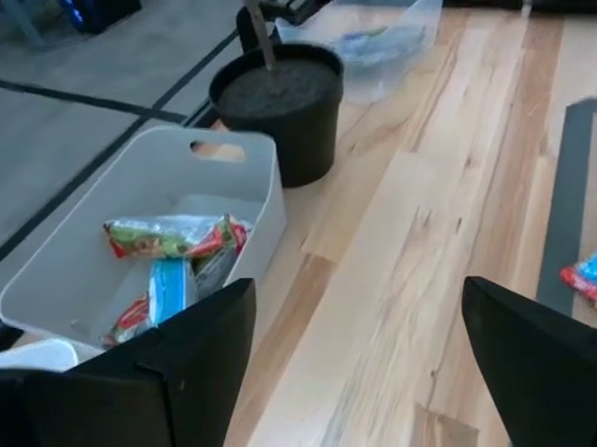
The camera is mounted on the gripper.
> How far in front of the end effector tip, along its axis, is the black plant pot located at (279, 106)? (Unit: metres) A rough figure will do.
Looks like 0.27 m.
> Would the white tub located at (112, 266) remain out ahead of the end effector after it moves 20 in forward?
No.
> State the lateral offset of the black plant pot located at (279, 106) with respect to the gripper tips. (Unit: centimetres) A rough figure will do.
That's 5 cm left.
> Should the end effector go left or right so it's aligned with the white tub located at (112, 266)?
Left, I think.
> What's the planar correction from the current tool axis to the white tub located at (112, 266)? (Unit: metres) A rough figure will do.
Move 0.19 m left and 0.09 m down.
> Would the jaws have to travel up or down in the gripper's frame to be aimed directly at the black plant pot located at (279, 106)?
It's up in the gripper's frame.
